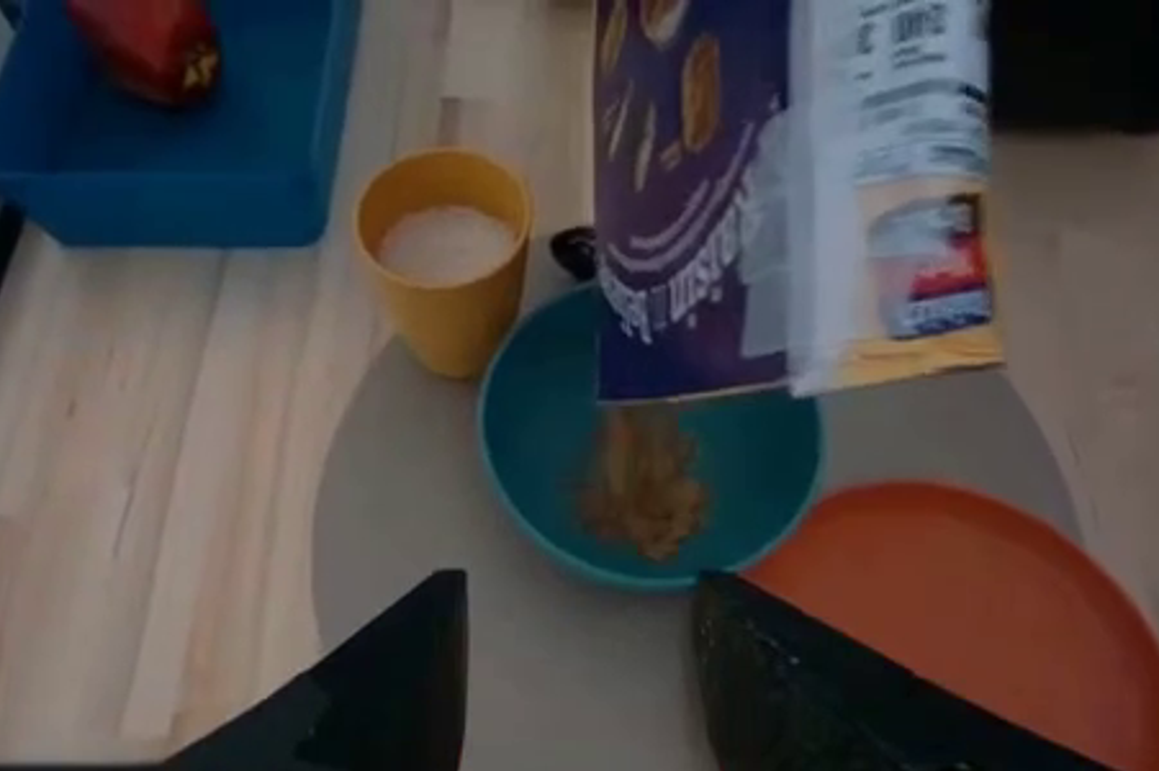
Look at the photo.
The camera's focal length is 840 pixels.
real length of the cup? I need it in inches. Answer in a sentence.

The overall length of the cup works out to 4.3 inches.

